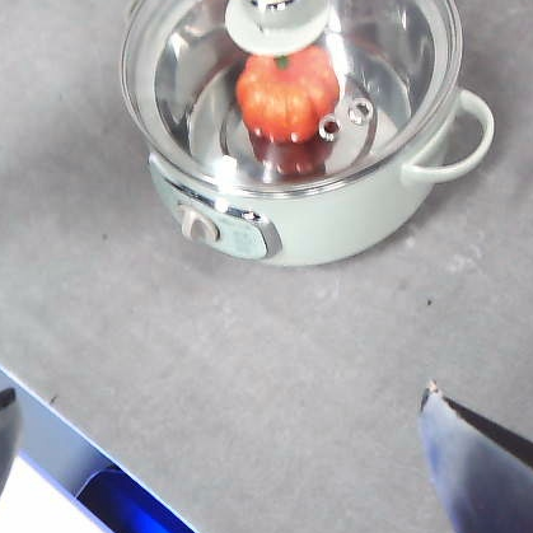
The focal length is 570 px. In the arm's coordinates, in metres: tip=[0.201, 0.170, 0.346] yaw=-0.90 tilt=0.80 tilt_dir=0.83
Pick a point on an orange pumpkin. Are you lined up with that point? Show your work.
Orange pumpkin: at (286, 94)
Spot straight below the gripper: (288, 505)
Gap right in the picture: about 0.017 m
Gap up in the picture: about 0.289 m
Picture right, in the arm's axes = (cos(yaw), sin(yaw)) = (cos(-0.90), sin(-0.90)) = (0.622, -0.783)
Picture up, in the arm's axes = (-sin(yaw), cos(yaw)) = (0.783, 0.622)
Move = gap right * picture right + gap up * picture up = 0.017 * (0.622, -0.783) + 0.289 * (0.783, 0.622) = (0.237, 0.166) m
New position = tip + move = (0.201, 0.170) + (0.237, 0.166) = (0.438, 0.336) m
Distance to move = sqrt(0.237^2 + 0.166^2) = 0.289 m
Lined up (within 0.02 m)? 0.289 >= 0.02, so no
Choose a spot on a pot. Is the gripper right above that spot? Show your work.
Pot: at (316, 232)
Spot straight below the gripper: (288, 505)
Gap right in the picture: about 0.033 m
Gap up in the picture: about 0.181 m
Picture right, in the arm's axes = (cos(yaw), sin(yaw)) = (cos(-0.90), sin(-0.90)) = (0.622, -0.783)
Picture up, in the arm's axes = (-sin(yaw), cos(yaw)) = (0.783, 0.622)
Move = gap right * picture right + gap up * picture up = 0.033 * (0.622, -0.783) + 0.181 * (0.783, 0.622) = (0.162, 0.087) m
New position = tip + move = (0.201, 0.170) + (0.162, 0.087) = (0.363, 0.257) m
Distance to move = sqrt(0.162^2 + 0.087^2) = 0.184 m
Lined up (within 0.02 m)? 0.184 >= 0.02, so no
